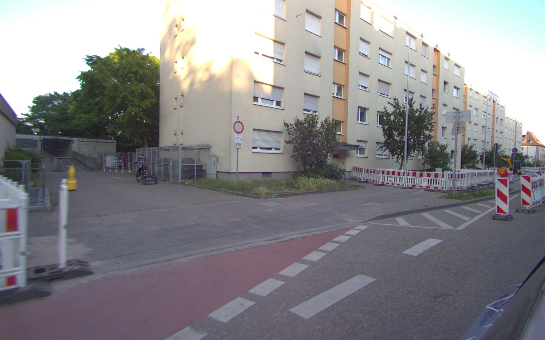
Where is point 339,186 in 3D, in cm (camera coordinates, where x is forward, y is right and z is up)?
(1448, 364, -100)

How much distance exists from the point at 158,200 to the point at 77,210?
8.13 ft

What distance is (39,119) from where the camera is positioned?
57688 millimetres

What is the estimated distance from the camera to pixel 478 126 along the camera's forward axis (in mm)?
52029

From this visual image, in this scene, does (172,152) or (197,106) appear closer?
(172,152)

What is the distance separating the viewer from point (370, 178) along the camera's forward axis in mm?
20054

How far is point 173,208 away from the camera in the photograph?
26.5ft

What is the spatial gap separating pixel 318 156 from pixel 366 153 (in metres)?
9.53

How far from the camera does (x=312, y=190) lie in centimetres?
1292

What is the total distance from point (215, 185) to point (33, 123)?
69632 mm

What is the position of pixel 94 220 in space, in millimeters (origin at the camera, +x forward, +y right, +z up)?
(6496, -4023, -1200)

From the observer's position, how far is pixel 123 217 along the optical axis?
6871 millimetres

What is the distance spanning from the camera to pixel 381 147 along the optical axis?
1028 inches

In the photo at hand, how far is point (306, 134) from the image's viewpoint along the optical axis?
16286mm

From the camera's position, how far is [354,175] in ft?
73.7

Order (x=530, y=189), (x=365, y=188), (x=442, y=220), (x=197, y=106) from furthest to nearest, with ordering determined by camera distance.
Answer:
(x=197, y=106) → (x=365, y=188) → (x=530, y=189) → (x=442, y=220)

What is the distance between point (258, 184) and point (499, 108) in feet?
225

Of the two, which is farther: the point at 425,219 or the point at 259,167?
the point at 259,167

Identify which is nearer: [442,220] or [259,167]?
[442,220]

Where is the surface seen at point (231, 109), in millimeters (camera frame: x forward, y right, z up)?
(15753, -2096, 3092)

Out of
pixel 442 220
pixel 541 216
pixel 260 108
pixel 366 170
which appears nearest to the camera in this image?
pixel 442 220

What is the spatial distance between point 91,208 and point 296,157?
38.9 ft

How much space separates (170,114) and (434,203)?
19.7 m
